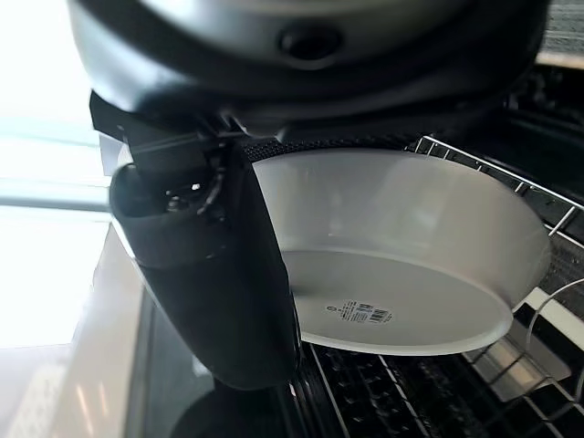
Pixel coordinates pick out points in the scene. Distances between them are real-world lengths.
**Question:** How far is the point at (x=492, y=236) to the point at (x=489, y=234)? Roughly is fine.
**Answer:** ~2 mm.

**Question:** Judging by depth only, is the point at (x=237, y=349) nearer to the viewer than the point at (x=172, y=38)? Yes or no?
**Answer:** No.

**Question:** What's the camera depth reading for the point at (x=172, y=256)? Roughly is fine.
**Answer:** ~60 mm.

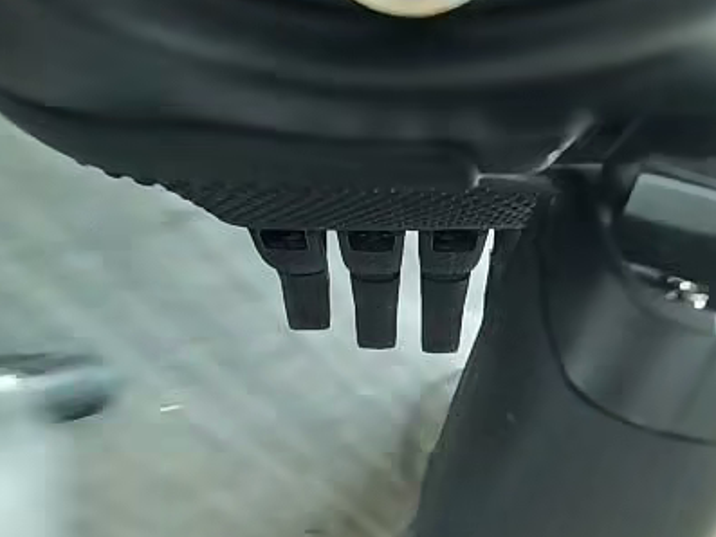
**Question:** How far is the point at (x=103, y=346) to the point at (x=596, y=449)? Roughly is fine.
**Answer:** ~586 mm.

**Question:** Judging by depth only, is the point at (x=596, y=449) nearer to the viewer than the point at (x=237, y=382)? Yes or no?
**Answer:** Yes.

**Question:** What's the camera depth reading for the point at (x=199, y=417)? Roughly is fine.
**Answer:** ~624 mm.

